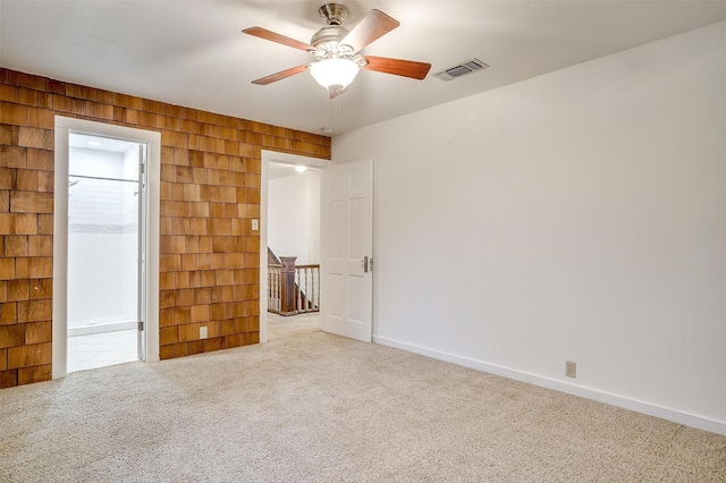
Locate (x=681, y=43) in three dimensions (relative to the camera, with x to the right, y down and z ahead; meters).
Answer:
(2.13, -1.32, 2.76)

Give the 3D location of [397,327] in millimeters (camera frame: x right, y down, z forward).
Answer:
(392, 971, 4680)

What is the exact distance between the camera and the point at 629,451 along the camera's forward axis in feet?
7.79

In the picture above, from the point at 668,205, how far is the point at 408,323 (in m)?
2.62

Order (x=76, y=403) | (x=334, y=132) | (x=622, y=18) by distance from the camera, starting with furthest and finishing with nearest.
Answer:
(x=334, y=132), (x=76, y=403), (x=622, y=18)

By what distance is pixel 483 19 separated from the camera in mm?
2570

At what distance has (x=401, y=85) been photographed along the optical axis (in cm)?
365

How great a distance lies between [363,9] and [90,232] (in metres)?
5.28

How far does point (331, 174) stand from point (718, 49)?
3.86 meters

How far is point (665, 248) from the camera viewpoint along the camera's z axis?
111 inches

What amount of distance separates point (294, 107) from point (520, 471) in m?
3.67

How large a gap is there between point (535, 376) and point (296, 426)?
2.04m

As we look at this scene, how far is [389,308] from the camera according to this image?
4.78 metres

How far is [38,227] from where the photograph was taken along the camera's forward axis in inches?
137

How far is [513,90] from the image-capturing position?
364 cm

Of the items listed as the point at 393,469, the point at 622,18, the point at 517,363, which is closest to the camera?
the point at 393,469

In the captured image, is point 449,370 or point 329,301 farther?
point 329,301

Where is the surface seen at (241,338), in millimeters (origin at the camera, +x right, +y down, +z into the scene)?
(-1395, 1109, 4723)

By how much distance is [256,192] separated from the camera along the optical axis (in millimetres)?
4859

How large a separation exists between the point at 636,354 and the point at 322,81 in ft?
9.36

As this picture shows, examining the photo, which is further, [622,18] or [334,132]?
[334,132]

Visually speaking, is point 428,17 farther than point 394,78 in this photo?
No

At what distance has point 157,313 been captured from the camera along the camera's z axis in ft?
13.5
